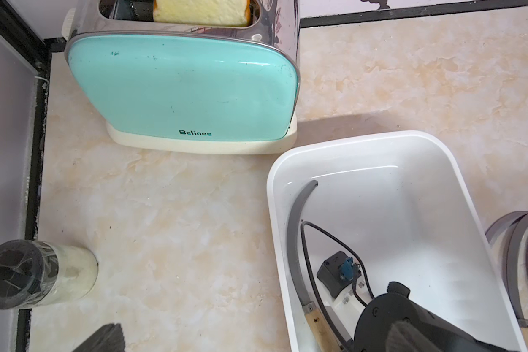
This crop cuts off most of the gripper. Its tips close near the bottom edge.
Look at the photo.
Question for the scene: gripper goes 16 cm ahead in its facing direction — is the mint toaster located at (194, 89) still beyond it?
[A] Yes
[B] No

[A] Yes

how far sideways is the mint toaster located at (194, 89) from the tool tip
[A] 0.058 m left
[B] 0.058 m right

[A] 0.058 m left

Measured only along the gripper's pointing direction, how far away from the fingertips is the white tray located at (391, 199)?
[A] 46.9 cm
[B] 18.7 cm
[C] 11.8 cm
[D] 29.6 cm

[D] 29.6 cm

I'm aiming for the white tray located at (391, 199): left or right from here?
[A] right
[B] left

[A] right

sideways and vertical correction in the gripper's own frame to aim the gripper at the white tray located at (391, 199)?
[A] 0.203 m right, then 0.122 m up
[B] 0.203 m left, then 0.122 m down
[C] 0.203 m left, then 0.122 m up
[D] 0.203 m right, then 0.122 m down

[D] 0.203 m right, then 0.122 m down

